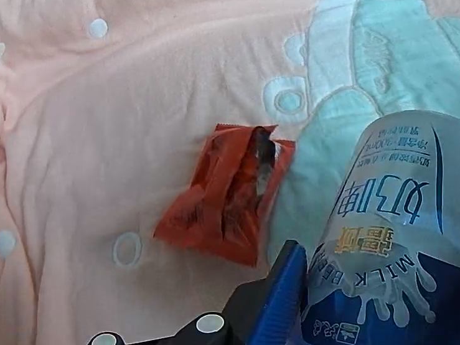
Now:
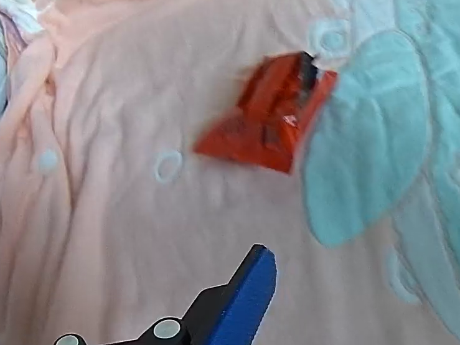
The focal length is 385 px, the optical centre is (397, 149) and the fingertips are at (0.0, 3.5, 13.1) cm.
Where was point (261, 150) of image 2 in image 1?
[222, 239]
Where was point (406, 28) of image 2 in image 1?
[364, 85]
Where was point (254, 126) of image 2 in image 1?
[212, 212]
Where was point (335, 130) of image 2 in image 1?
[297, 208]
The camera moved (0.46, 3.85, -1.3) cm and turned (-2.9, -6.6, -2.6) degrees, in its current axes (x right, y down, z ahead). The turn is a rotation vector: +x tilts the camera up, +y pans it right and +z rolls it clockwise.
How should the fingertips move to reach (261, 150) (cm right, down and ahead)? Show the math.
In image 1: (222, 239)
Lens distortion: too large to triangulate
Depth by eye ≈ 22.9 cm
Right of the camera ≈ -8.4 cm
Down from the camera ≈ 0.1 cm
From the fingertips = (right, down, depth) - fingertips = (-8.4, 0.1, 22.9) - (0.0, 3.5, 13.1) = (-8.4, -3.4, 9.8) cm
Would the fingertips close on that exact spot? no
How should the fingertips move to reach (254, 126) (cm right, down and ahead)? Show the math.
In image 1: (212, 212)
Lens distortion: too large to triangulate
Depth by eye ≈ 23.1 cm
Right of the camera ≈ -9.0 cm
Down from the camera ≈ -1.4 cm
From the fingertips = (right, down, depth) - fingertips = (-9.0, -1.4, 23.1) - (0.0, 3.5, 13.1) = (-9.0, -4.9, 10.0) cm
Would the fingertips close on that exact spot? no
